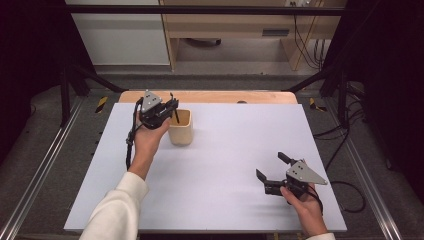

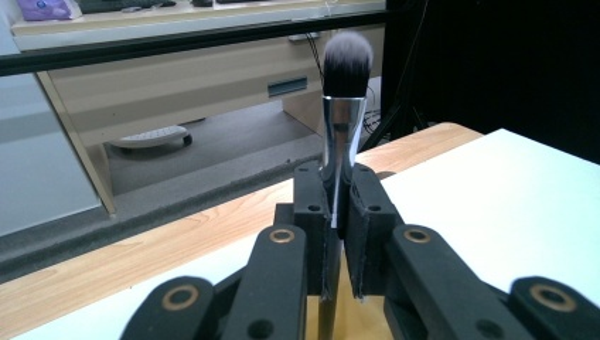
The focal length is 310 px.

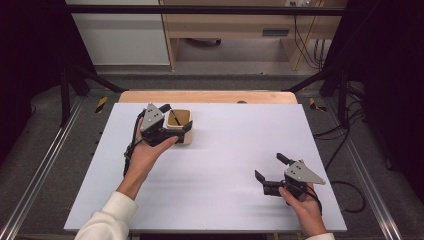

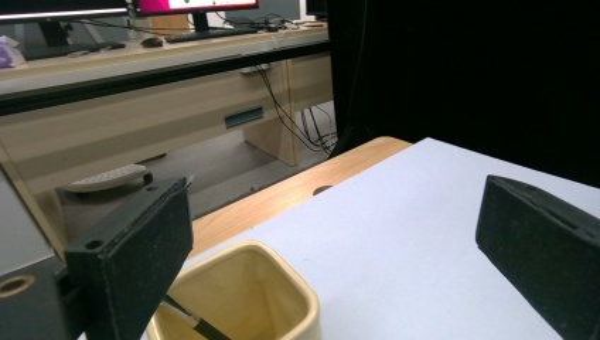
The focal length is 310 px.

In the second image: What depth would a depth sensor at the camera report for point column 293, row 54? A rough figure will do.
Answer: 142 centimeters.
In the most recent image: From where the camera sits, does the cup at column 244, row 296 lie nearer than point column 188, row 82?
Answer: Yes.
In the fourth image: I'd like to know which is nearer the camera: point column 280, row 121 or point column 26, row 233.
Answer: Point column 26, row 233.
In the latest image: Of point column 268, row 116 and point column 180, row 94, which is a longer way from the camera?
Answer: Point column 268, row 116.
